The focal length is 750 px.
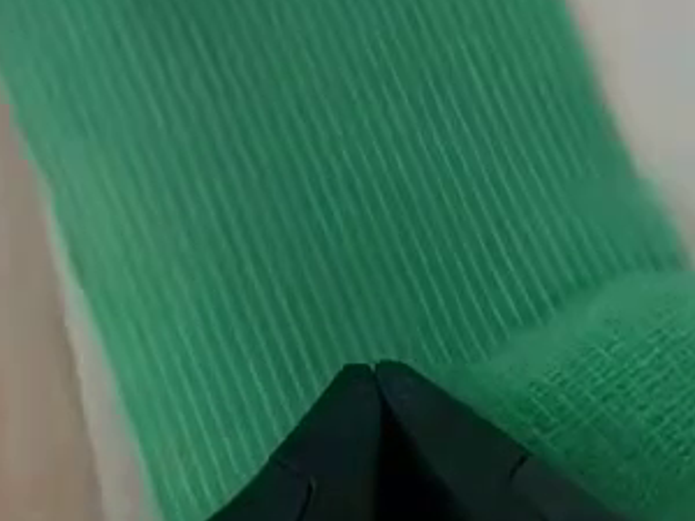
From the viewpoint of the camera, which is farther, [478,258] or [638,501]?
[478,258]

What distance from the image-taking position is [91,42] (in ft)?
0.418

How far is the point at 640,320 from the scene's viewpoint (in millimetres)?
113

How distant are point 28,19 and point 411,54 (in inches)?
2.62

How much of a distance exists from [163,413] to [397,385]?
4.7 centimetres

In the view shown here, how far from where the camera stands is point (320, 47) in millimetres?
132

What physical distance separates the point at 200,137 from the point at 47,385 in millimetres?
49

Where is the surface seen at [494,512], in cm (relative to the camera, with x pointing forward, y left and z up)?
(6.4, -1.2, -2.1)

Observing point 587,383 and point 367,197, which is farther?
point 367,197

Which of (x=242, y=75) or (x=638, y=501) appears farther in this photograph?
(x=242, y=75)

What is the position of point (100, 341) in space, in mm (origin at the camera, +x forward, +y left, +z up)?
(124, 42, -14)

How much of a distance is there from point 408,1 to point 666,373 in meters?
0.076

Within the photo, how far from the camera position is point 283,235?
5.08 inches

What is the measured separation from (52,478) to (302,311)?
50mm

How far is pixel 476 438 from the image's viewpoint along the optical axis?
0.257ft

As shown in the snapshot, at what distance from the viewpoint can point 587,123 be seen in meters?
0.137

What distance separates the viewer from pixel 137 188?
12.7 centimetres

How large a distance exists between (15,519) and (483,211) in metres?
0.095

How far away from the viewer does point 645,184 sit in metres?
0.137

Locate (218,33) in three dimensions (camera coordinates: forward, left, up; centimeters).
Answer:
(13.0, 2.3, 4.0)

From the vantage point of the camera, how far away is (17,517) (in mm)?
122
